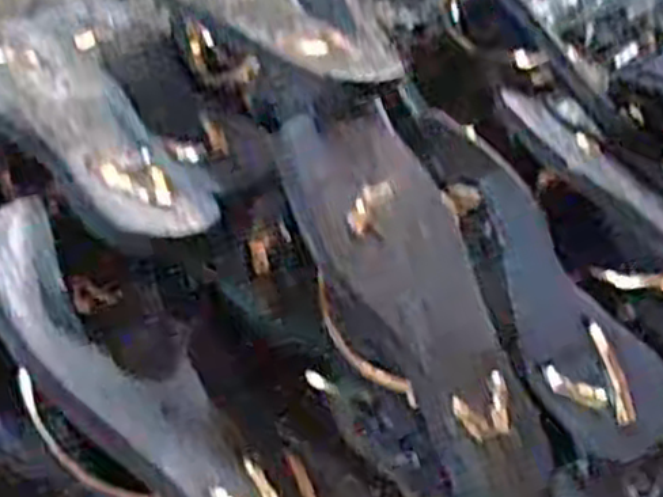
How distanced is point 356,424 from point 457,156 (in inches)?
6.60

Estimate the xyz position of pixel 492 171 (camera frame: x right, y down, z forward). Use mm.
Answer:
(96, -46, 606)

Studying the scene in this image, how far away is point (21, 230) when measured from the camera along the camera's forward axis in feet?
1.71

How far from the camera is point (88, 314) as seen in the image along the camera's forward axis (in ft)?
1.70

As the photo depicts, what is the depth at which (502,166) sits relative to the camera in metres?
0.61

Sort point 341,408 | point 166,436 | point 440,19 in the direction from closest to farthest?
point 166,436
point 341,408
point 440,19

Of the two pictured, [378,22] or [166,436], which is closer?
[166,436]

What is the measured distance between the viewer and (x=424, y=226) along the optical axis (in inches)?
21.88

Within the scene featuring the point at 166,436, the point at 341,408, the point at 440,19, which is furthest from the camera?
the point at 440,19

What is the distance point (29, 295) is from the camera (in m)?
0.50

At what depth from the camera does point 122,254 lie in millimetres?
541

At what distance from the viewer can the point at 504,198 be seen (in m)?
0.60

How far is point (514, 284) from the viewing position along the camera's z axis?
0.58 meters

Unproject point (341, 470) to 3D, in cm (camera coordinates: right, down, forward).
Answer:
(0.6, 12.1, 56.3)

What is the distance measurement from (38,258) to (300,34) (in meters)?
0.19

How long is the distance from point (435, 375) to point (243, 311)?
4.51 inches

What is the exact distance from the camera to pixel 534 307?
57.7 cm

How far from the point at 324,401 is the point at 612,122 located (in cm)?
27.2

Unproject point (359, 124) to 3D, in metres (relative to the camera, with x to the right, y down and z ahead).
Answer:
(0.015, -0.066, 0.547)

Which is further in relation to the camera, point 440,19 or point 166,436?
point 440,19

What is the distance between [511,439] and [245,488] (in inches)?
5.68

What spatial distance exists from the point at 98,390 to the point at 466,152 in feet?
0.83
